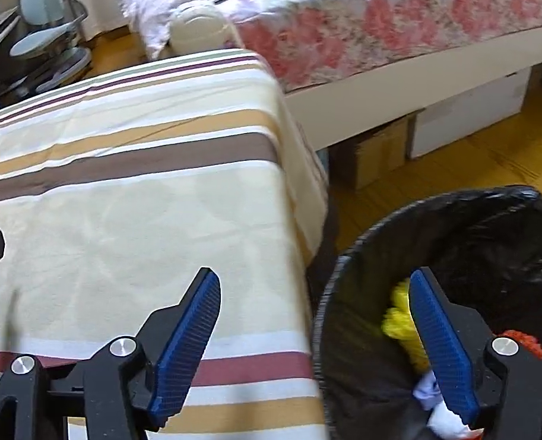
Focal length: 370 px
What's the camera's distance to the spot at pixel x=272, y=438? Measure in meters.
The depth is 0.12 meters.
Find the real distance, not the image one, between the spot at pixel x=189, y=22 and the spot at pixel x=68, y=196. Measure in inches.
Straight line: 14 inches.
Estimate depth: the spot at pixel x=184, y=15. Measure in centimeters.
Its depth is about 47 centimeters.
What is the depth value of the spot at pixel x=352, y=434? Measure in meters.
Approximately 0.19 meters.
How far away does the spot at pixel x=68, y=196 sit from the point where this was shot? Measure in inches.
Maybe 9 inches.
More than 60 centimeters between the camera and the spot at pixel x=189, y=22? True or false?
False.
